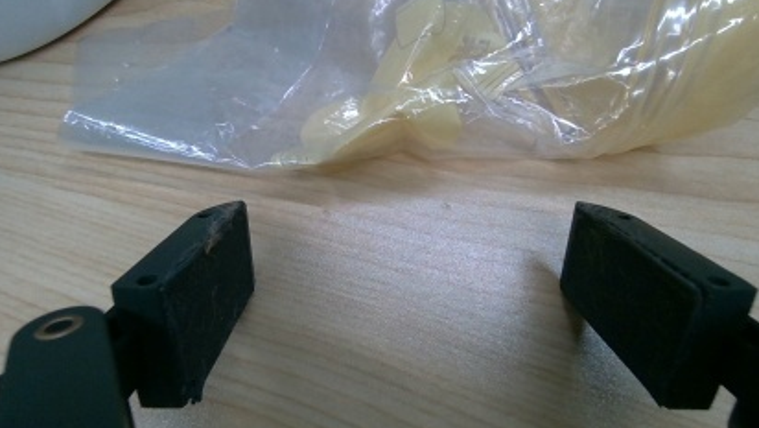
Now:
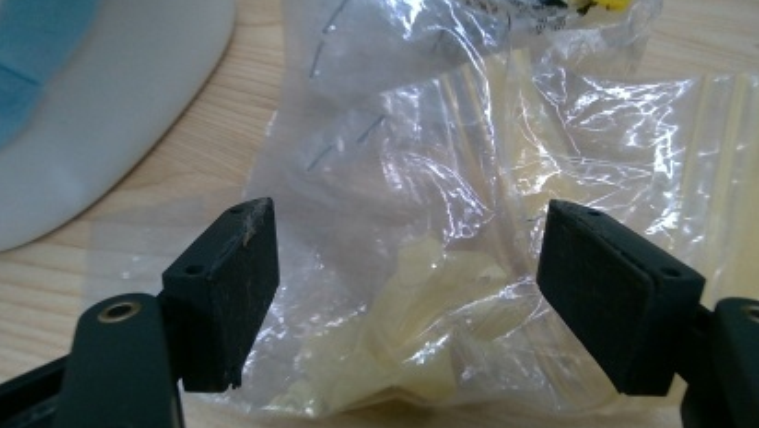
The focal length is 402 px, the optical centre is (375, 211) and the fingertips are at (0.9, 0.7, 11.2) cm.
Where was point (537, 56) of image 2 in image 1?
out of view
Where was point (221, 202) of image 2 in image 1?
[213, 22]
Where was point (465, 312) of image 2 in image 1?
[467, 70]
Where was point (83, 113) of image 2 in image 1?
out of view
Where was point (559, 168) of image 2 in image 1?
out of view
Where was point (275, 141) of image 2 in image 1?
out of view
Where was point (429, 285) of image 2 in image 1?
[429, 39]
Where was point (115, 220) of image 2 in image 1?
[102, 40]
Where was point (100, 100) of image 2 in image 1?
out of view
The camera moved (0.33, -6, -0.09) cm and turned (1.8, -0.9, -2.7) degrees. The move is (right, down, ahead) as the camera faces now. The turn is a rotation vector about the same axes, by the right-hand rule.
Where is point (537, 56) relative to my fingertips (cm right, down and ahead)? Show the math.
Match in image 1: out of view, so can't triangulate
Depth by eye ~ 17.6 cm
Right of the camera = (x - centre x) * depth / focal length = (537 - 375) * 17.6 / 402 = 7.1 cm
Down from the camera = (y - centre y) * depth / focal length = (56 - 211) * 17.6 / 402 = -6.8 cm
Offset = (right, down, depth) - fingertips = (7.1, -6.8, 17.6) - (0.9, 0.7, 11.2) = (6.2, -7.5, 6.4) cm
Between the fingers? no
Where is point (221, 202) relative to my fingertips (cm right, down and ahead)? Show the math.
Match in image 1: (213, 22)
Lens distortion: small
Without the rotation = (213, 22) rotated by (-1.8, 0.9, 2.7) degrees = (231, 31)
Parallax in y = 31 - 202 = -171 px
Pixels from centre = 31 - 211 = -180 px
Depth = (focal length * move down - pixels from centre * move ahead) / parallax = (402 * (-6) - (-180) * (-0.09)) / (-171) = (-2412 - 16.2) / (-171) = -2428.2 / (-171) = 14.2 cm
Right of the camera = (x - centre x) * depth / focal length = (221 - 375) * 14.2 / 402 = -5.4 cm
Down from the camera = (y - centre y) * depth / focal length = (202 - 211) * 14.2 / 402 = -0.3 cm
Offset = (right, down, depth) - fingertips = (-5.4, -0.3, 14.2) - (0.9, 0.7, 11.2) = (-6.3, -1.0, 3.0) cm
Between the fingers? no
